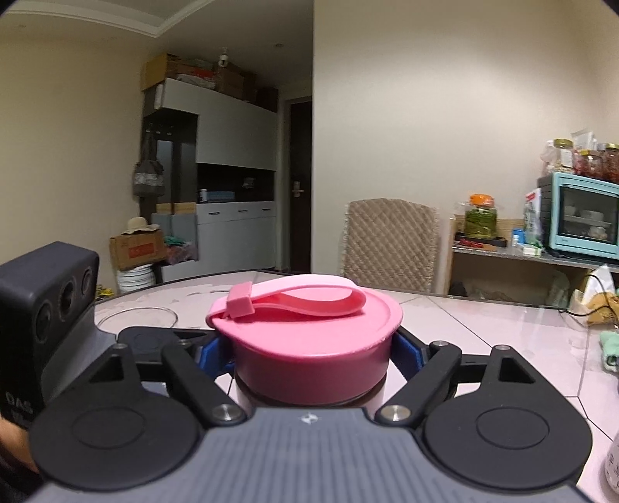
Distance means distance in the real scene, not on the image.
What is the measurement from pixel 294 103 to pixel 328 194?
2.06 meters

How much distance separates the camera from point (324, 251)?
1.48m

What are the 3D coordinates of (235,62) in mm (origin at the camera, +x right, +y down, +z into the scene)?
(-723, -1894, 2177)

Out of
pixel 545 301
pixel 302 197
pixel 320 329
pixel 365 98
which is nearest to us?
pixel 320 329

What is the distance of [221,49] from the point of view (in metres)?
1.90

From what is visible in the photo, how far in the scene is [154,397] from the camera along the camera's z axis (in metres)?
0.06

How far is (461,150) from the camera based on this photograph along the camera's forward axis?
1.07 m

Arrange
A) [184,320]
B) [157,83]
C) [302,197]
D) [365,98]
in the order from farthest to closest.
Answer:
[302,197], [157,83], [365,98], [184,320]

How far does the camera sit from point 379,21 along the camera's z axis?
108.4 cm

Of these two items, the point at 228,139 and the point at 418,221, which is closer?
the point at 418,221

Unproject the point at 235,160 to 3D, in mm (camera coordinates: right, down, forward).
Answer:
(-712, -961, 2534)

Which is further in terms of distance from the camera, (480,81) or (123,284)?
(123,284)

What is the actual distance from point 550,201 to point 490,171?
334 mm

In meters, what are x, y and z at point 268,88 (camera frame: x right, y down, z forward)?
(-0.486, -1.962, 2.796)

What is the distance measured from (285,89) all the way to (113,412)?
135.06 inches

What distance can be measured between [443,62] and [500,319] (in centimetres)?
122.2

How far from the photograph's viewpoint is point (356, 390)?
10.8cm

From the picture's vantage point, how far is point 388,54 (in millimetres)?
1120

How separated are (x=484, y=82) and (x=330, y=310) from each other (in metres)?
1.39

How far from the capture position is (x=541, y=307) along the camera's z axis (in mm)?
470

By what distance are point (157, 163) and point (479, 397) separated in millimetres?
2537

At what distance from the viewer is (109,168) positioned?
172.5cm
